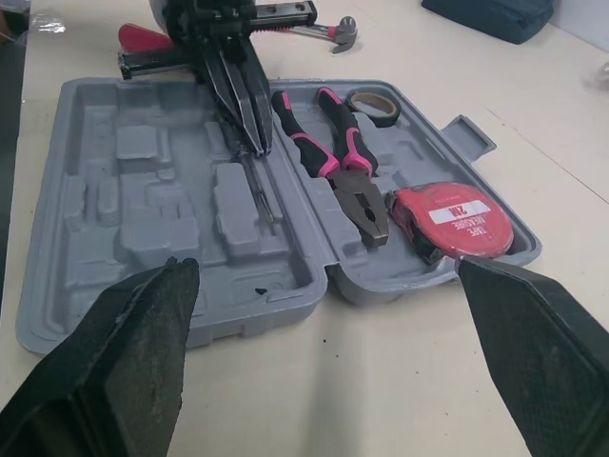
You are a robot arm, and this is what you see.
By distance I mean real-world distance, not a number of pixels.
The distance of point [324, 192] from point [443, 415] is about 121 mm.
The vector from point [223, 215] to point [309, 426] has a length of 101 mm.
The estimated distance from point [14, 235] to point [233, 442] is 148 mm.
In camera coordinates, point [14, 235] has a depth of 182 mm.
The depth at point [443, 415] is 147 mm.
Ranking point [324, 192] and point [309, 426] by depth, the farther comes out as point [324, 192].
